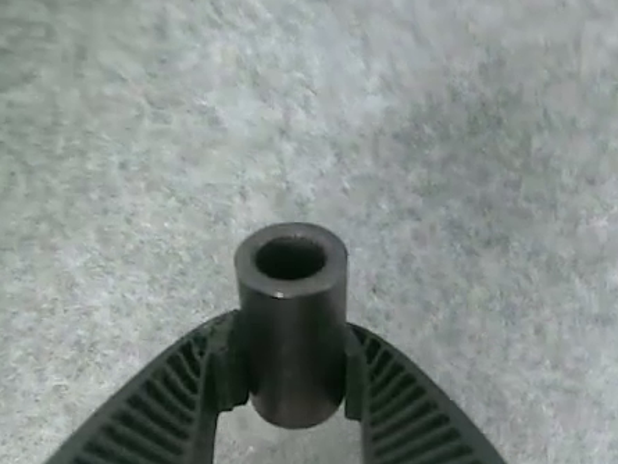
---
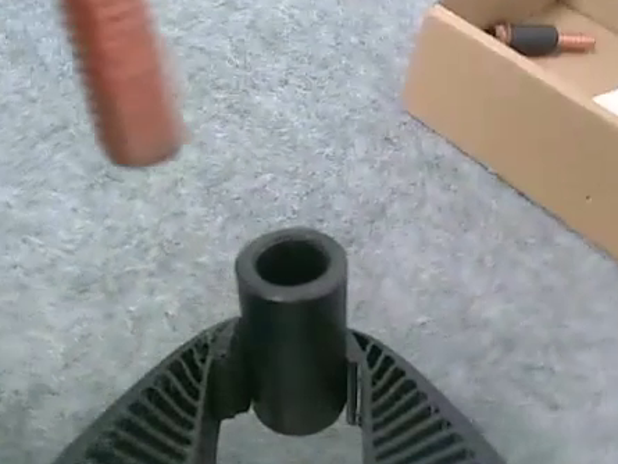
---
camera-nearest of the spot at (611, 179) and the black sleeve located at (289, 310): black sleeve located at (289, 310)
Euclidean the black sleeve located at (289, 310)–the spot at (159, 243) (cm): 19.5
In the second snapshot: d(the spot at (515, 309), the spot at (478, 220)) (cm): 5.3
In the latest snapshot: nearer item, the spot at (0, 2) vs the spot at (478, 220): spot at (478, 220)
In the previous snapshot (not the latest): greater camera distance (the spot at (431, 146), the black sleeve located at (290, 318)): spot at (431, 146)
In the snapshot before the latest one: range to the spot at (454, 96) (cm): 28.9
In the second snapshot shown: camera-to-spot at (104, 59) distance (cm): 8.5
